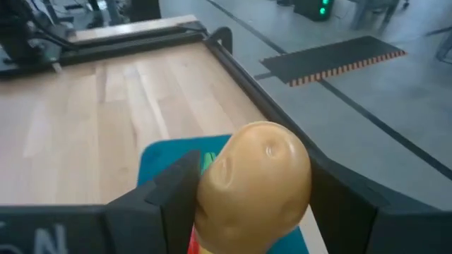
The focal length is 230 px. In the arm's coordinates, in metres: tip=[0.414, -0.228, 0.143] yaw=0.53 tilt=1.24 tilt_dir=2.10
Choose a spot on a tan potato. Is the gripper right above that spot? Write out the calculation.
Tan potato: at (255, 188)
Going straight down, the gripper lands at: (247, 164)
Gap right in the image ≈ 0.000 m
Gap up in the image ≈ -0.024 m
Image right, in the arm's axes = (cos(yaw), sin(yaw)) = (cos(0.53), sin(0.53)) = (0.863, 0.506)
Image up, in the arm's axes = (-sin(yaw), cos(yaw)) = (-0.506, 0.863)
Move = gap right · image right + gap up · image up = 0.000 · (0.863, 0.506) + (-0.024) · (-0.506, 0.863) = (0.012, -0.021) m
Goal = tip + move = (0.414, -0.228) + (0.012, -0.021) = (0.426, -0.249) m
Distance to move = √(0.012² + (-0.021)²) = 0.024 m
Lined up (within 0.02 m)? 0.024 ≥ 0.02, so no
